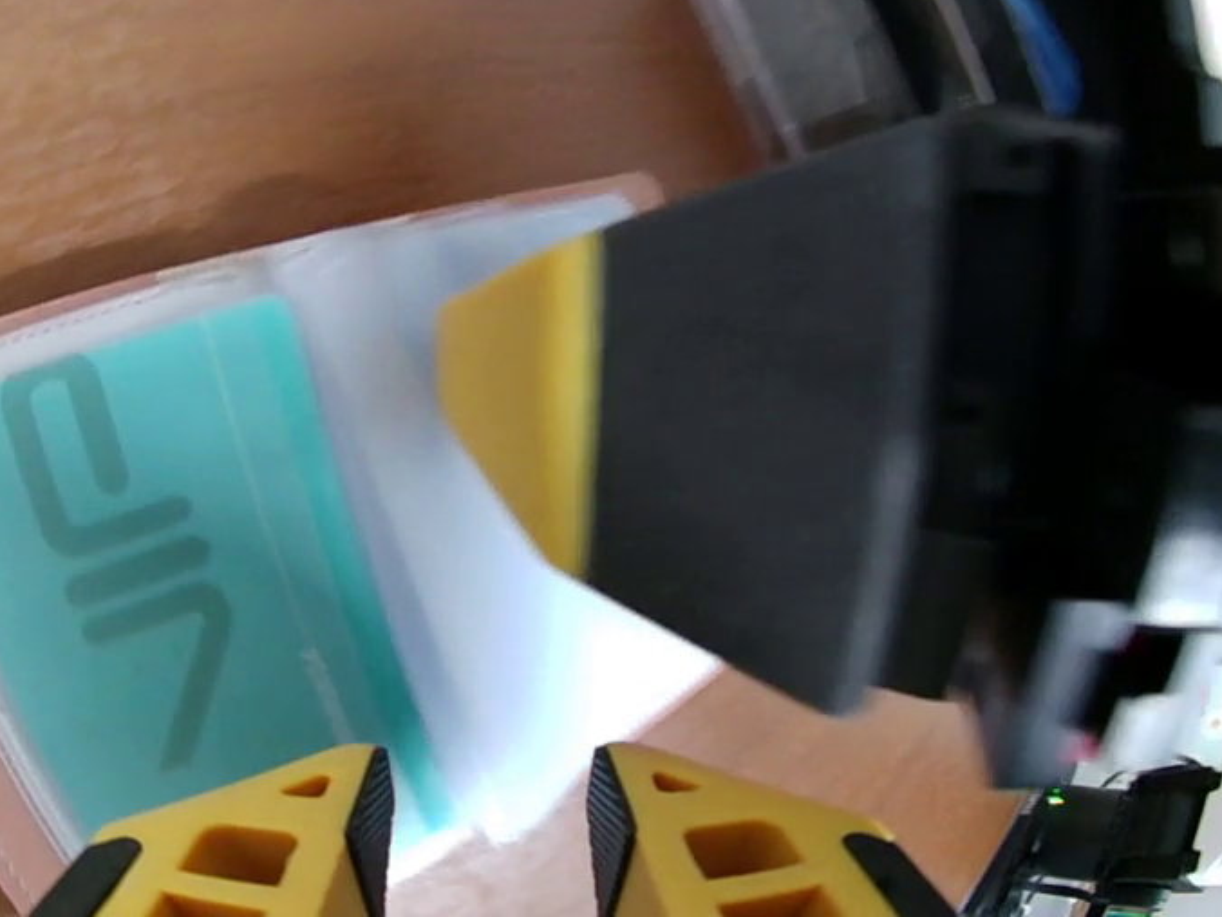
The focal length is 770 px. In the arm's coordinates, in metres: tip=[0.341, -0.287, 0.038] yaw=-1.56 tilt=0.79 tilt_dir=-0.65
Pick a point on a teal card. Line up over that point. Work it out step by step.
Teal card: pixel (120, 541)
Where the gripper would land: (436, 714)
Error right in the image ≈ -0.048 m
Error up in the image ≈ 0.029 m
Image right, in the arm's axes = (cos(yaw), sin(yaw)) = (cos(-1.56), sin(-1.56)) = (0.011, -1.000)
Image up, in the arm's axes = (-sin(yaw), cos(yaw)) = (1.000, 0.011)
Move = error right × image right + error up × image up = -0.048 × (0.011, -1.000) + 0.029 × (1.000, 0.011) = (0.028, 0.048) m
New position = tip + move = (0.341, -0.287) + (0.028, 0.048) = (0.369, -0.239) m
Length of the move = √(0.028² + 0.048²) = 0.056 m
Lined up already (within 0.02 m)? 0.056 ≥ 0.02, so no
